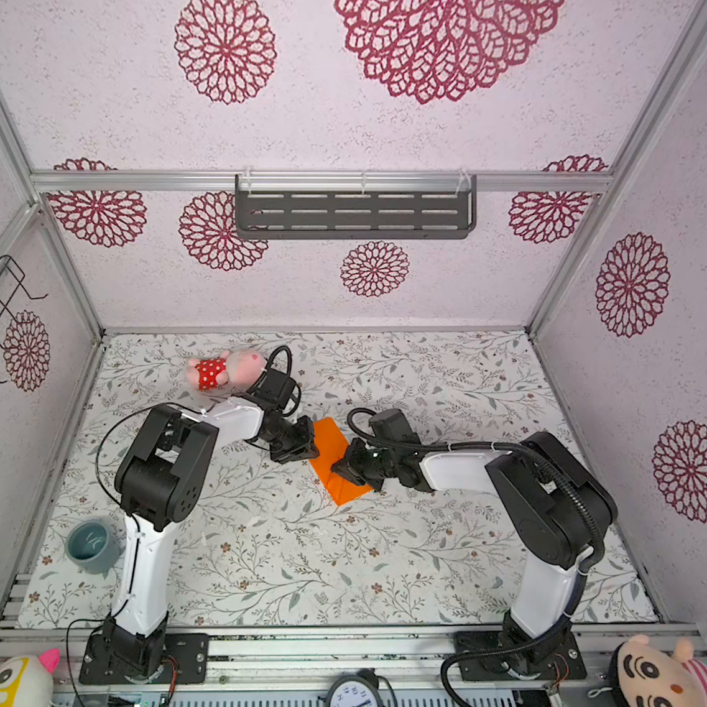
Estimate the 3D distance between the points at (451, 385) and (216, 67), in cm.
83.0
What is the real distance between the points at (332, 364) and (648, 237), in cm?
69.5
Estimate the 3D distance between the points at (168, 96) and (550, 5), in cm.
65.3
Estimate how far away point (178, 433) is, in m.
0.614
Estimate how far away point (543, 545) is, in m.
0.517
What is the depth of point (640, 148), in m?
0.884
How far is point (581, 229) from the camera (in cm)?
104.3
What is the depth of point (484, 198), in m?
0.973
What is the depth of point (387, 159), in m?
0.933
